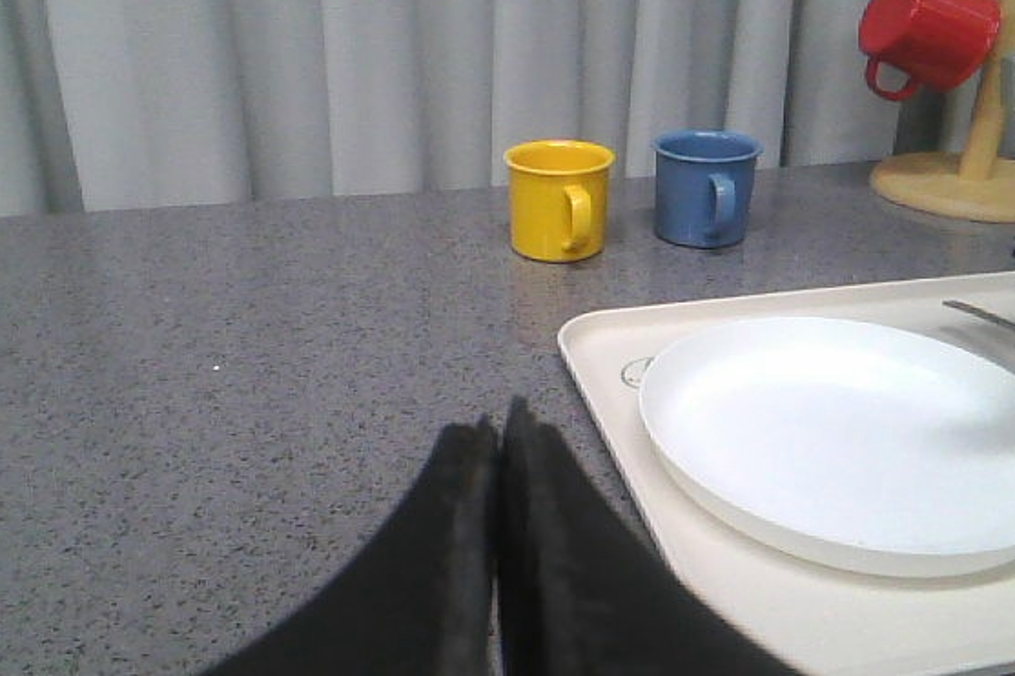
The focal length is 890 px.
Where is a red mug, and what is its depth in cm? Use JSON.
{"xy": [926, 26], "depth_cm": 65.6}
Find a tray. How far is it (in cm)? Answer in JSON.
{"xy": [873, 636], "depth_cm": 31.4}
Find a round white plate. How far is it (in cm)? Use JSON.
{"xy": [857, 445], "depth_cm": 41.8}
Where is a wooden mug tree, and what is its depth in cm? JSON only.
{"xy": [973, 184], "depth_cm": 73.4}
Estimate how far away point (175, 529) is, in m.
0.372
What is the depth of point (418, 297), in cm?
58.0
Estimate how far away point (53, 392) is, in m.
0.476
